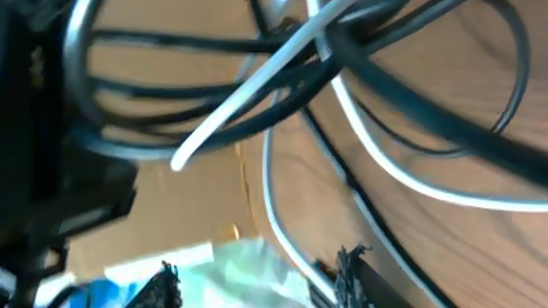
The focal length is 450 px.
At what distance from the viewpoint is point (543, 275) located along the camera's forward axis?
0.281 m

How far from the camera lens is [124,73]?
875 millimetres

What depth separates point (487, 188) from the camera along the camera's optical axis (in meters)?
0.308

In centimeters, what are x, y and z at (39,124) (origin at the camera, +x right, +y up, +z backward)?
(-7.0, 0.9, -12.9)

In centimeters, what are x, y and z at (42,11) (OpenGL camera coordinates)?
(-6.4, 3.9, -11.7)

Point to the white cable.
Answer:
(247, 95)

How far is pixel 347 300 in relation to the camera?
82 mm

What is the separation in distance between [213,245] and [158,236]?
12.4cm

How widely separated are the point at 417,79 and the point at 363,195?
6.54 inches

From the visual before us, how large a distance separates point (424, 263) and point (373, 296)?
351 millimetres

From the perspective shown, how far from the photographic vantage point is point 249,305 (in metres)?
1.051

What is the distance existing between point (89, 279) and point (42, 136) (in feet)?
2.935

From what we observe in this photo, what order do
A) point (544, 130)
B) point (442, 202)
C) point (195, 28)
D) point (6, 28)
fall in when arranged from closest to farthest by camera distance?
1. point (6, 28)
2. point (544, 130)
3. point (442, 202)
4. point (195, 28)

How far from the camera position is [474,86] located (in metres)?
0.297

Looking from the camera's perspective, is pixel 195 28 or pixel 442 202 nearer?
pixel 442 202

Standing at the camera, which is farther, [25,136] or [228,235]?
[228,235]

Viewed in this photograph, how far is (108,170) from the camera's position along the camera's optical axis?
0.155 m

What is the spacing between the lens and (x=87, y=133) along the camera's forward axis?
0.137 m
